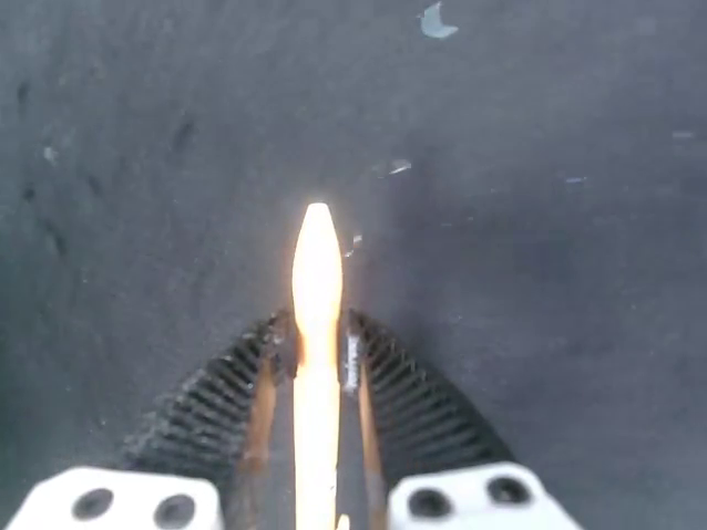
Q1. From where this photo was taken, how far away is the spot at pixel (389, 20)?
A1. About 121 millimeters from the camera.

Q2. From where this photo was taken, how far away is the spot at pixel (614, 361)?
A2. About 161 millimeters from the camera.

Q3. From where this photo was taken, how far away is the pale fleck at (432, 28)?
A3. About 121 millimeters from the camera.

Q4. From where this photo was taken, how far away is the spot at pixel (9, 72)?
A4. About 131 millimeters from the camera.

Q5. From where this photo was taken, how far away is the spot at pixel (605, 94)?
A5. About 126 millimeters from the camera.

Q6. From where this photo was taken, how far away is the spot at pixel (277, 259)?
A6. About 151 millimeters from the camera.

